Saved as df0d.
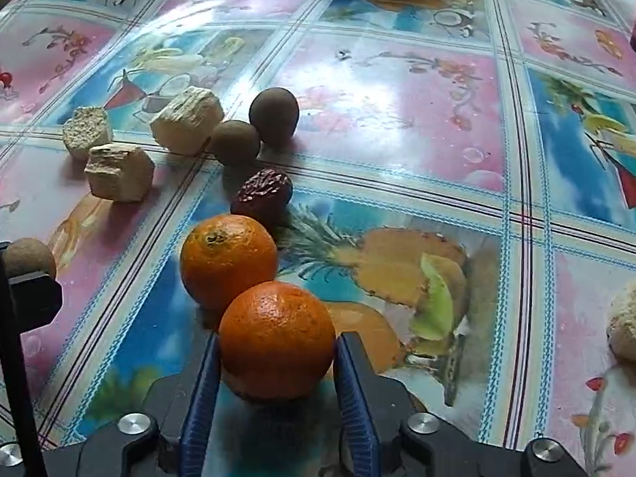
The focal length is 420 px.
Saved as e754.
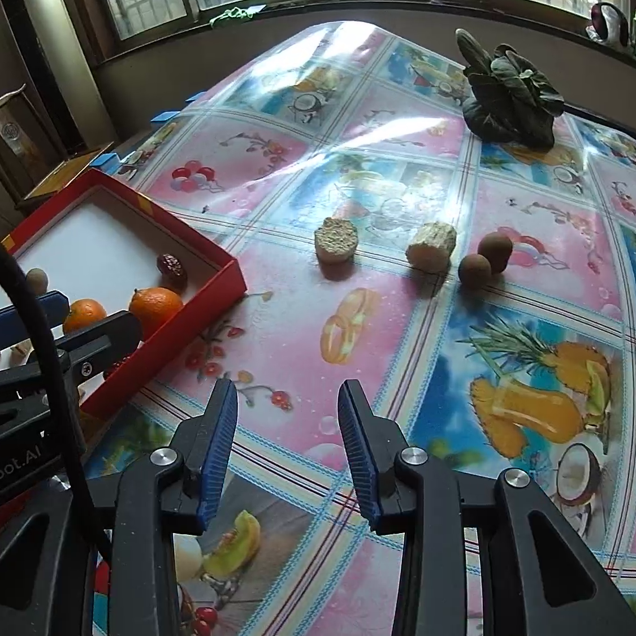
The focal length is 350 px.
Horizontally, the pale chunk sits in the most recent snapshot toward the right.
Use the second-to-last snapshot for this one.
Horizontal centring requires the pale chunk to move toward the right.
